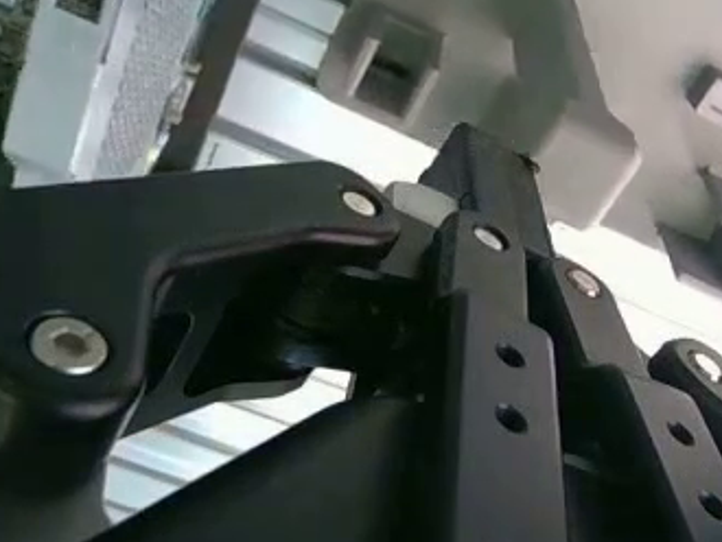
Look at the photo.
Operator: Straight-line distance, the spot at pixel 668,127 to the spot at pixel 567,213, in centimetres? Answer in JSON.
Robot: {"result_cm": 15.5}
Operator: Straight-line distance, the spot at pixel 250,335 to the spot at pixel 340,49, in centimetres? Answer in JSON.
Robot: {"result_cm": 26.3}
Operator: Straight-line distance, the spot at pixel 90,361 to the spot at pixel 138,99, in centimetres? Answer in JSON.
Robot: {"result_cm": 20.0}
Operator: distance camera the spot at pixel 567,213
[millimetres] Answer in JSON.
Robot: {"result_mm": 231}
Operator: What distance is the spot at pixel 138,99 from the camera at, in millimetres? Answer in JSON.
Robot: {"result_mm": 262}
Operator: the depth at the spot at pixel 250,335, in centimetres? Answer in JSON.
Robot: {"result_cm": 11.2}
